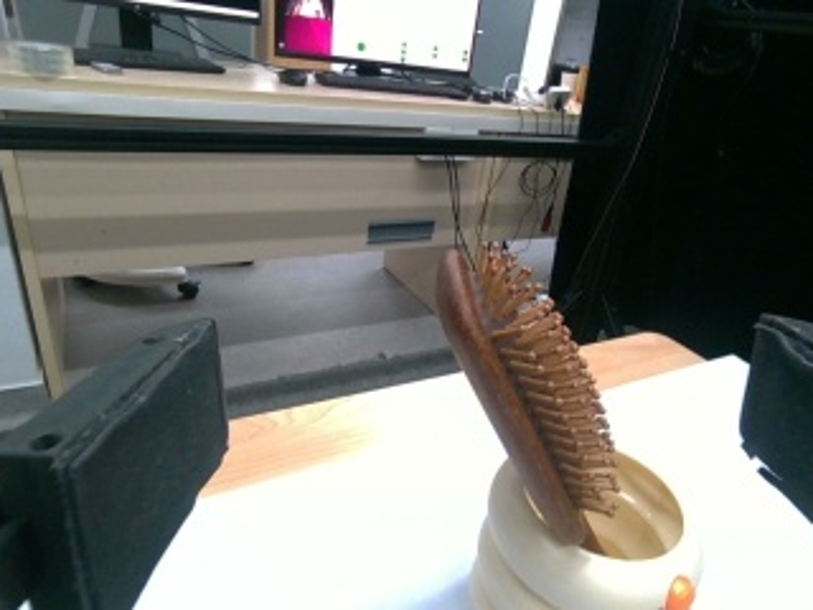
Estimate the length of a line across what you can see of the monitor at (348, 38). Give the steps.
Actual span ≈ 61.4 cm
Endpoints: (275, 38), (476, 38)
Span in the image = 476 - 275 = 201 px
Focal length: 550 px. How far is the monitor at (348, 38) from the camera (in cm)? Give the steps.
Depth = focal length * actual span / span in the image = 550 * 61.4 / 201 = 168.0 cm
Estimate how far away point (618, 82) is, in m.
1.330
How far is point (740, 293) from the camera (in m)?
1.405
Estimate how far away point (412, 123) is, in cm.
140.7
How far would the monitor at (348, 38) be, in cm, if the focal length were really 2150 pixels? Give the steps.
Depth = focal length * actual span / span in the image = 2150 * 61.4 / 201 = 656.8 cm
